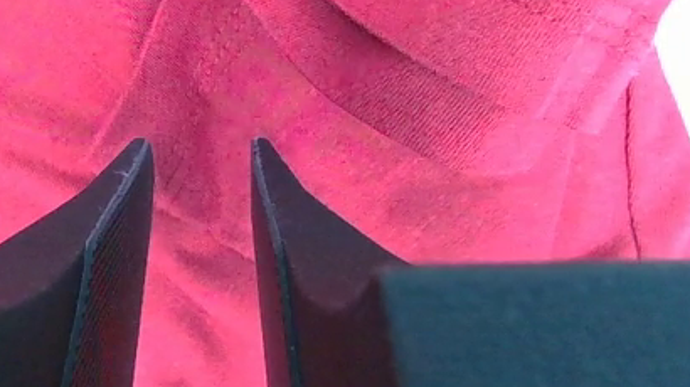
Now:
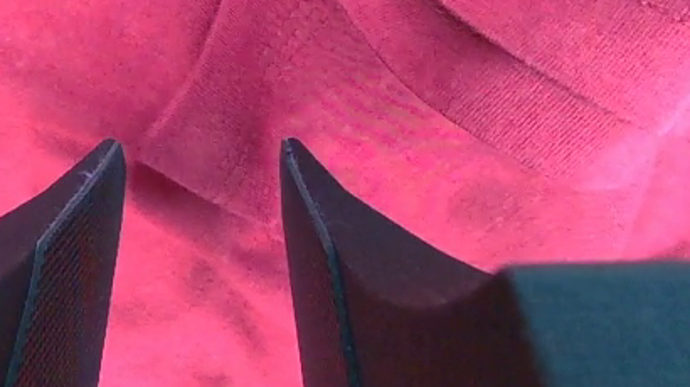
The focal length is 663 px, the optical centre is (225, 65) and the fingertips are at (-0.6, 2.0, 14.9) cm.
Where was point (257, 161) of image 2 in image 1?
[195, 166]
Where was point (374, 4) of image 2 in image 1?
[287, 14]
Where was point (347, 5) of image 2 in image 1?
[262, 16]
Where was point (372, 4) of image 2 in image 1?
[285, 14]
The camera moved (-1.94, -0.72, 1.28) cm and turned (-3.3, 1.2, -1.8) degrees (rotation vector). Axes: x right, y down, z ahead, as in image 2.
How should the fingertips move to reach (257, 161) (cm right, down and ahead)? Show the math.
In image 1: (195, 166)
Lens distortion: small
With the camera's turn undone = (195, 166) rotated by (3.3, -1.2, 1.8) degrees = (179, 126)
Disparity in x = 179 - 257 = -78 px
Pixels from centre = 179 - 225 = -46 px
Depth = (focal length × move right - pixels from centre × move ahead) / disparity = (663 × (-1.94) - (-46) × 1.28) / (-78) = (-1286.22 - (-58.88)) / (-78) = -1227.34 / (-78) = 15.7 cm
Right of the camera = (x - centre x) × depth / focal length = (257 - 225) × 15.7 / 663 = 0.8 cm
Down from the camera = (y - centre y) × depth / focal length = (161 - 65) × 15.7 / 663 = 2.3 cm
From the fingertips = (right, down, depth) - fingertips = (0.8, 2.3, 15.7) - (-0.6, 2.0, 14.9) = (1.4, 0.3, 0.8) cm
Between the fingers? yes
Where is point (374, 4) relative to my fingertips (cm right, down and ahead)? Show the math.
In image 1: (287, 14)
Lens distortion: small
With the camera's turn undone = (287, 14) rotated by (3.3, -1.2, 1.8) degrees = (276, -23)
Disparity in x = 276 - 374 = -98 px
Pixels from centre = 276 - 225 = 51 px
Depth = (focal length × move right - pixels from centre × move ahead) / disparity = (663 × (-1.94) - 51 × 1.28) / (-98) = (-1286.22 - 65.28) / (-98) = -1351.5 / (-98) = 13.8 cm
Right of the camera = (x - centre x) × depth / focal length = (374 - 225) × 13.8 / 663 = 3.1 cm
Down from the camera = (y - centre y) × depth / focal length = (4 - 65) × 13.8 / 663 = -1.3 cm
From the fingertips = (right, down, depth) - fingertips = (3.1, -1.3, 13.8) - (-0.6, 2.0, 14.9) = (3.7, -3.3, -1.1) cm
Between the fingers? no
